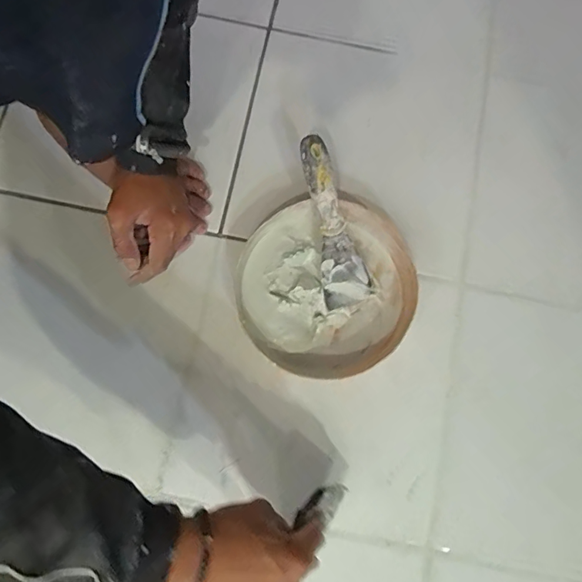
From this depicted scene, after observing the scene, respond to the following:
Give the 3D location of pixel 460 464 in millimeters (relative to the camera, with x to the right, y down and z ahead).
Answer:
(192, 196, 493)

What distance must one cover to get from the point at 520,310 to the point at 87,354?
51.1 cm

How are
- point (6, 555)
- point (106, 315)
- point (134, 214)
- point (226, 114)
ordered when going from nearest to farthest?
1. point (6, 555)
2. point (134, 214)
3. point (106, 315)
4. point (226, 114)

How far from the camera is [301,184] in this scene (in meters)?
0.536

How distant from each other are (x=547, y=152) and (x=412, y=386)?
33.0 centimetres

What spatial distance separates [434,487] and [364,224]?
308 millimetres

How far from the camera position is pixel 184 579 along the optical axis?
0.310m

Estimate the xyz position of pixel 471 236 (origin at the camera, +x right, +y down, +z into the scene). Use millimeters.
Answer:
(220, -67, 531)

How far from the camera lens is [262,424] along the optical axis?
48.8 centimetres

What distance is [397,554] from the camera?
0.469m

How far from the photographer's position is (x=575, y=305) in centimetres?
51.8

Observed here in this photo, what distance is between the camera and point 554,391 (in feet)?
1.661

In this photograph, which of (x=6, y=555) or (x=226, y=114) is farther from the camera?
(x=226, y=114)

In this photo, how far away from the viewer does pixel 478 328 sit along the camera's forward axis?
52.4 cm

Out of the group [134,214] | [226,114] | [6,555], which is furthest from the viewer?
[226,114]

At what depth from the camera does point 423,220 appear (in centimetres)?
53.7

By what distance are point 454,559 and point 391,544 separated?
67mm

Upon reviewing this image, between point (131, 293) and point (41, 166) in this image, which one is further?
point (41, 166)

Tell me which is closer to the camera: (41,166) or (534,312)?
(534,312)

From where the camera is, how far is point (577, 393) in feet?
1.655

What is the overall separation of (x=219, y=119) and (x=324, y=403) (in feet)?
1.240

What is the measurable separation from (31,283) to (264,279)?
0.885 feet

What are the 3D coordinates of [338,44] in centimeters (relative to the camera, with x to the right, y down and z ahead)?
(6.5, -33.5, 59.2)
